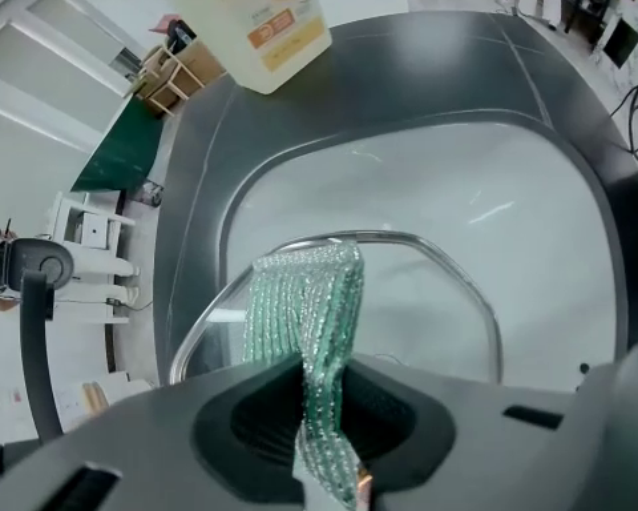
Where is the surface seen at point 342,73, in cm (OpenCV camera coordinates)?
(2.1, -16.1, 14.2)

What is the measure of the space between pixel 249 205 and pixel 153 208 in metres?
1.89

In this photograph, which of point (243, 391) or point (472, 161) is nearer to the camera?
point (243, 391)

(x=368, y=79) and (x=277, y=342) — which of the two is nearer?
(x=277, y=342)

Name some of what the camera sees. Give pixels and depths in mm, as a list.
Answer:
- green sparkly scrub cloth (307, 310): 95 mm

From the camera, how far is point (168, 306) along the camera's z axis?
0.16 meters

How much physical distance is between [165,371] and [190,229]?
0.14m

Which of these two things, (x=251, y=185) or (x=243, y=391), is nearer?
(x=243, y=391)

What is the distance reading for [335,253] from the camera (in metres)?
0.10

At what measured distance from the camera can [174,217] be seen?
0.17 m

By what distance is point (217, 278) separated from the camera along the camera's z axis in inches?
5.94

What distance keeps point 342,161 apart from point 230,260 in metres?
0.12

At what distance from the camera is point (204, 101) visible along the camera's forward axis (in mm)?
198

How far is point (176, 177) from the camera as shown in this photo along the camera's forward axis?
7.30 inches

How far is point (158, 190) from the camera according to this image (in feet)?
4.45

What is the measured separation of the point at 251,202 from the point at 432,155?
5.72 inches

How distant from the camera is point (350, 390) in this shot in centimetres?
8.1

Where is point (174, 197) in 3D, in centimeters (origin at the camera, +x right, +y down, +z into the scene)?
(-15.2, -6.2, 18.0)
